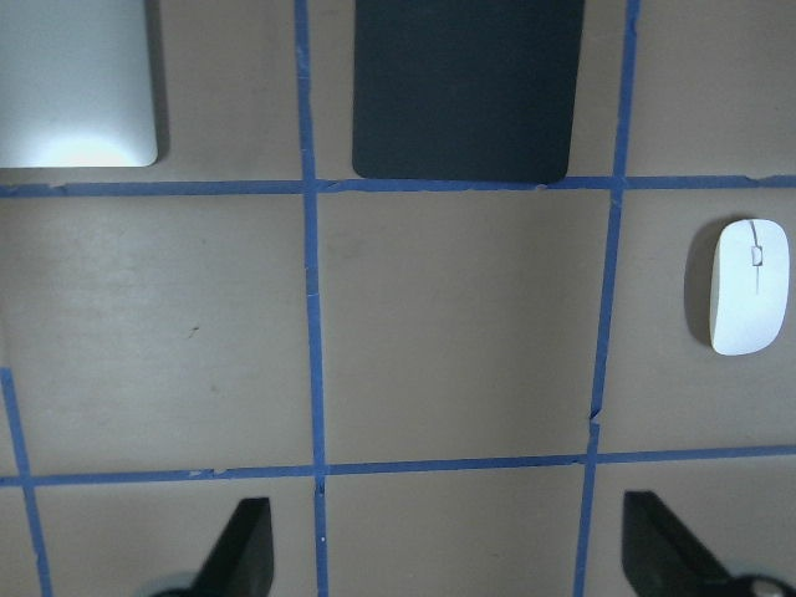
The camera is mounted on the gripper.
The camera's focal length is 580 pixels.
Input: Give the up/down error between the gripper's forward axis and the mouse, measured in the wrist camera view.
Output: Up: 60 mm
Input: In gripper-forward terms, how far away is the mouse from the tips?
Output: Roughly 300 mm
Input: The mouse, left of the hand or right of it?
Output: Right
